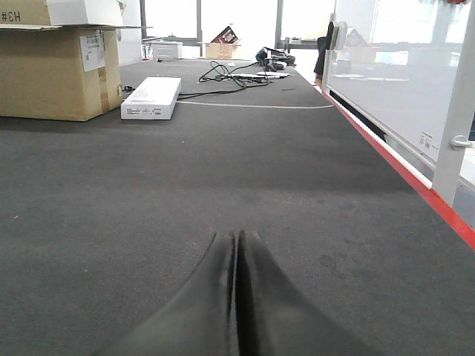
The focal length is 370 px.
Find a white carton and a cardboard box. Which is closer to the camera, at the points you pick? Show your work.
White carton: pixel (152, 101), depth ≈ 107.4 cm
Cardboard box: pixel (60, 74), depth ≈ 95.7 cm
Compare the depths: 95.7 < 107.4
Closer: cardboard box
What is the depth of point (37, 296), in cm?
36.0
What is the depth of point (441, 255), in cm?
44.6
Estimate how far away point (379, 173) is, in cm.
69.8
